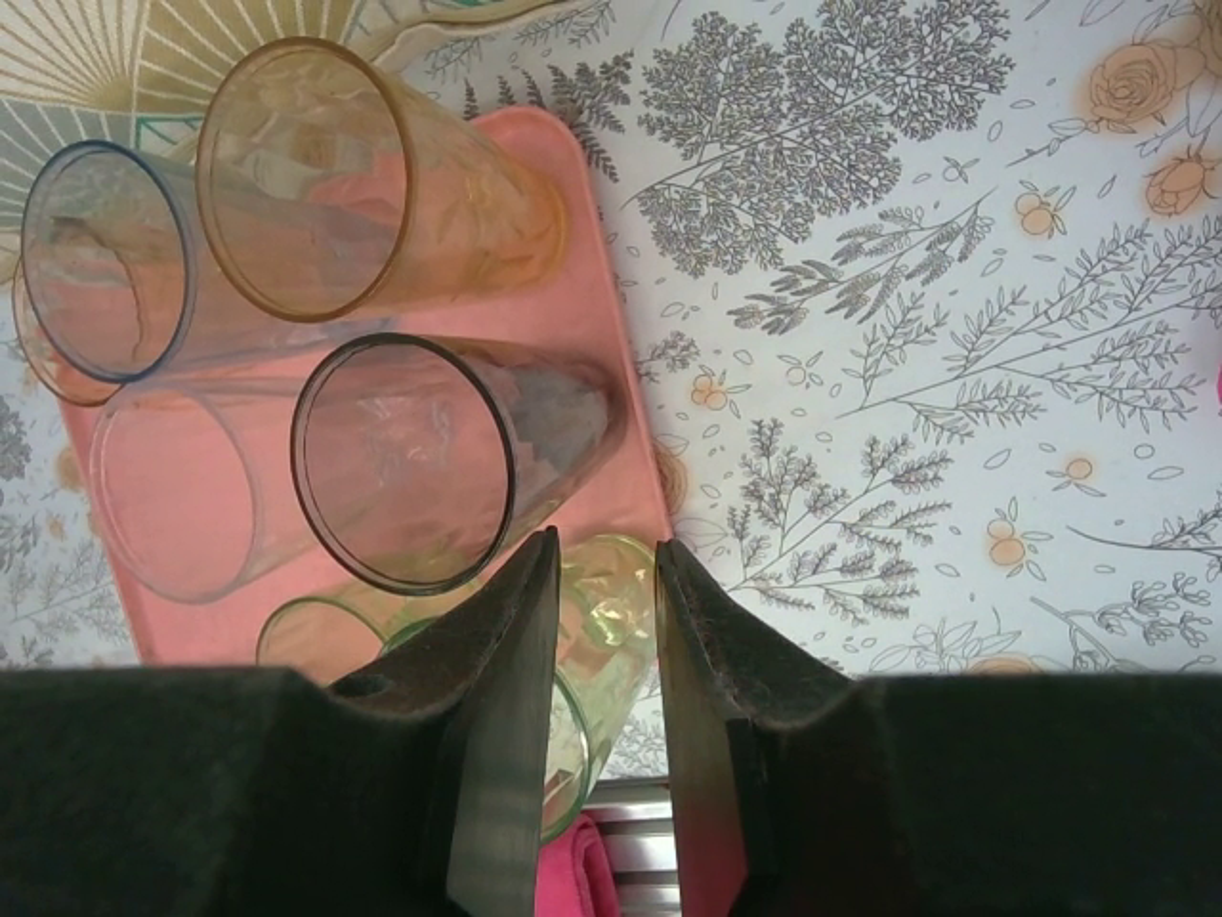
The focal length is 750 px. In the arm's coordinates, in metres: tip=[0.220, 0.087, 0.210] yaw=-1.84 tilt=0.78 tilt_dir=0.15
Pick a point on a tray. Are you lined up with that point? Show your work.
Tray: pixel (608, 306)
Spot straight below the gripper: (780, 427)
Gap right in the picture ≈ -0.079 m
Gap up in the picture ≈ 0.052 m
Picture right, in the arm's axes = (cos(yaw), sin(yaw)) = (cos(-1.84), sin(-1.84)) = (-0.266, -0.964)
Picture up, in the arm's axes = (-sin(yaw), cos(yaw)) = (0.964, -0.266)
Move = gap right · picture right + gap up · picture up = -0.079 · (-0.266, -0.964) + 0.052 · (0.964, -0.266) = (0.071, 0.062) m
Goal = tip + move = (0.220, 0.087) + (0.071, 0.062) = (0.291, 0.149) m
Distance to move = √(0.071² + 0.062²) = 0.094 m
Lined up (within 0.02 m)? 0.094 ≥ 0.02, so no
